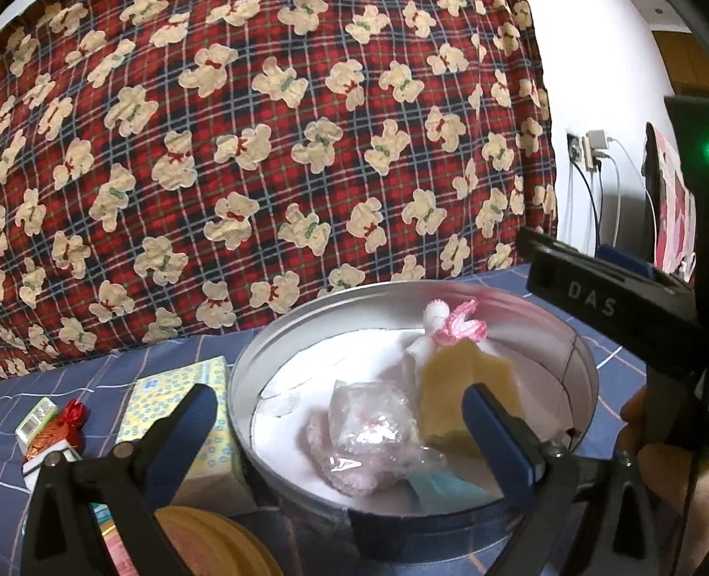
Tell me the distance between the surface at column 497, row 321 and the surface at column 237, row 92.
40.9 cm.
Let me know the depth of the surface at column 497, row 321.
29.1 cm.
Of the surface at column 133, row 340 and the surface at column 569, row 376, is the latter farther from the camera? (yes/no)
No.
